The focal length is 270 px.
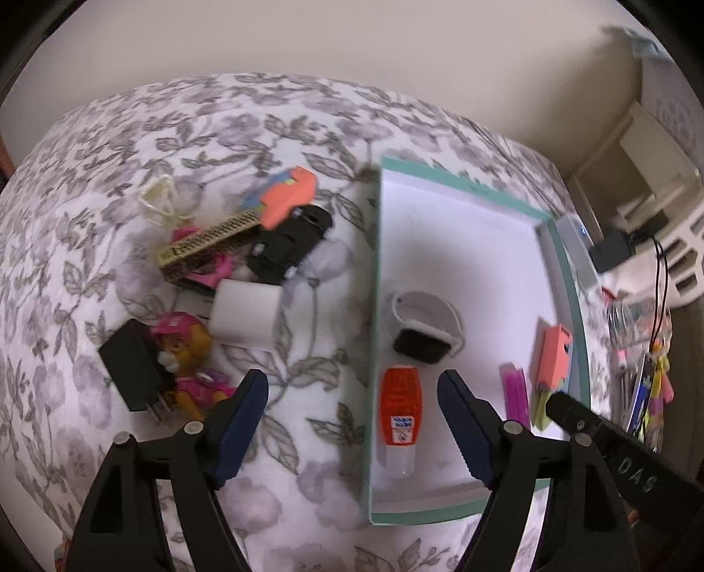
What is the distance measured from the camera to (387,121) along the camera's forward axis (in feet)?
1.01

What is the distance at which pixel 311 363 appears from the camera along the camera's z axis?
182 millimetres

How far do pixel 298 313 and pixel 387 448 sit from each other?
0.368 feet

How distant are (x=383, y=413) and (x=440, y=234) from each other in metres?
0.17

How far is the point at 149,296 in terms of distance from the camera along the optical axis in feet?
0.57

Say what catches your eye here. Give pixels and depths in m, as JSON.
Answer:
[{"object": "gold harmonica", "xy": [207, 244], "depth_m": 0.162}, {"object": "coral toy", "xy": [288, 200], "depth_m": 0.203}, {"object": "black toy car", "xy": [291, 242], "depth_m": 0.184}, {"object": "black plug adapter", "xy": [132, 365], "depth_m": 0.122}, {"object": "white charger cube", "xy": [244, 317], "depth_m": 0.159}]

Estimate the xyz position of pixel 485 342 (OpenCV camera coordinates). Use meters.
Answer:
(0.115, 0.034, 0.210)

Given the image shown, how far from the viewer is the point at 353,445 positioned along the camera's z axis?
0.17m

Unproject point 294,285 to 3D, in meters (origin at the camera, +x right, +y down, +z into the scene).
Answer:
(-0.043, -0.013, 0.200)

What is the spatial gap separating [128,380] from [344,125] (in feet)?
1.12

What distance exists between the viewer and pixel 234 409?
7.9 cm

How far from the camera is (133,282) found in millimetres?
174

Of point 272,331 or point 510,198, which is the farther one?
point 510,198

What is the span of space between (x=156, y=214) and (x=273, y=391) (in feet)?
0.52

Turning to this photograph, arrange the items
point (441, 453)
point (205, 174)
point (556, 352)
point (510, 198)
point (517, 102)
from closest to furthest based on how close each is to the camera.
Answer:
point (441, 453), point (556, 352), point (205, 174), point (510, 198), point (517, 102)

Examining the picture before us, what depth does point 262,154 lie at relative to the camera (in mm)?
246

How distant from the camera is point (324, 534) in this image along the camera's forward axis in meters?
0.14

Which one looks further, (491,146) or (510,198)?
(491,146)
